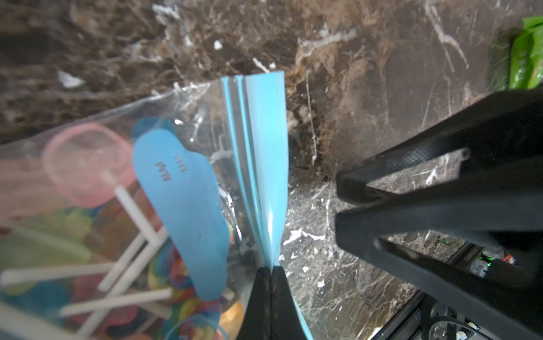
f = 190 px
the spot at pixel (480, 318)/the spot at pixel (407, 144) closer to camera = The spot at pixel (480, 318)
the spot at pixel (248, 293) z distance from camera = 9.0 centimeters
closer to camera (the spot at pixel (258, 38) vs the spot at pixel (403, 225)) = The spot at pixel (403, 225)
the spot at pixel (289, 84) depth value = 9.5 centimeters
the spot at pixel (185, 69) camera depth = 7.5 centimeters
